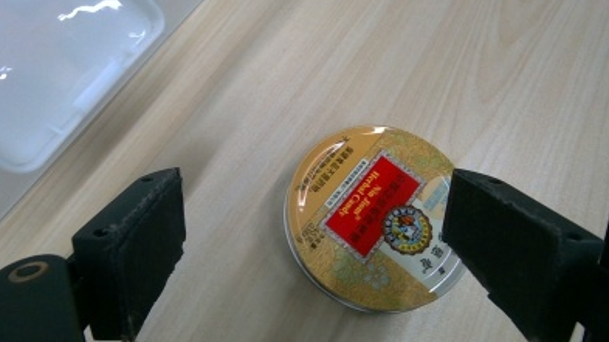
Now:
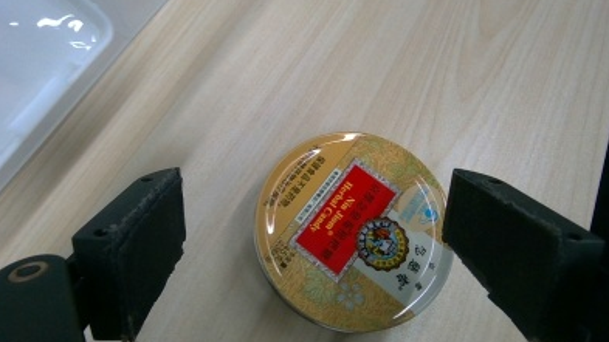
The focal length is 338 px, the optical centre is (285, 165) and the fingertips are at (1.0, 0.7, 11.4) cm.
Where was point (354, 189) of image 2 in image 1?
[380, 178]
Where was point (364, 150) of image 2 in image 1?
[391, 143]
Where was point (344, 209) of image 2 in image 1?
[371, 196]
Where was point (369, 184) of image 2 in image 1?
[395, 174]
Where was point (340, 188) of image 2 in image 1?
[367, 176]
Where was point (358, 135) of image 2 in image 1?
[385, 128]
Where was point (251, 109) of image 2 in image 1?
[280, 104]
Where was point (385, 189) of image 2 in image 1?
[410, 179]
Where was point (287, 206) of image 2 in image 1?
[317, 192]
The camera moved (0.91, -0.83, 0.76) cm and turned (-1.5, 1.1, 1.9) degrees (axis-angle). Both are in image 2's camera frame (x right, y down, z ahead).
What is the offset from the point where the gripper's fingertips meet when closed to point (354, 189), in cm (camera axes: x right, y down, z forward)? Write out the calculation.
In image 1: (380, 178)
Lens distortion: small
Corrected for the turn = (380, 178) rotated by (1.5, -1.1, -1.9) degrees = (373, 166)
Shift in y = 166 - 189 = -23 px
Pixels from centre = 166 - 165 = 1 px
Depth = (focal length * move down - pixels from centre * move ahead) / shift = (338 * (-0.83) - 1 * 0.76) / (-23) = (-280.54 - 0.76) / (-23) = -281.3 / (-23) = 12.2 cm
Right of the camera = (x - centre x) * depth / focal length = (354 - 285) * 12.2 / 338 = 2.5 cm
Down from the camera = (y - centre y) * depth / focal length = (189 - 165) * 12.2 / 338 = 0.9 cm
Offset = (right, down, depth) - fingertips = (2.5, 0.9, 12.2) - (1.0, 0.7, 11.4) = (1.5, 0.2, 0.8) cm
Between the fingers? maybe
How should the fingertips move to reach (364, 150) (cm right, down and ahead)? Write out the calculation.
In image 1: (391, 143)
Lens distortion: small
Corrected for the turn = (391, 143) rotated by (1.5, -1.1, -1.9) degrees = (383, 131)
Shift in x = 383 - 364 = 19 px
Pixels from centre = 383 - 285 = 98 px
Depth = (focal length * move right - pixels from centre * move ahead) / shift = (338 * 0.91 - 98 * 0.76) / 19 = (307.58 - 74.48) / 19 = 233.1 / 19 = 12.3 cm
Right of the camera = (x - centre x) * depth / focal length = (364 - 285) * 12.3 / 338 = 2.9 cm
Down from the camera = (y - centre y) * depth / focal length = (150 - 165) * 12.3 / 338 = -0.5 cm
Offset = (right, down, depth) - fingertips = (2.9, -0.5, 12.3) - (1.0, 0.7, 11.4) = (1.9, -1.2, 0.9) cm
Between the fingers? maybe
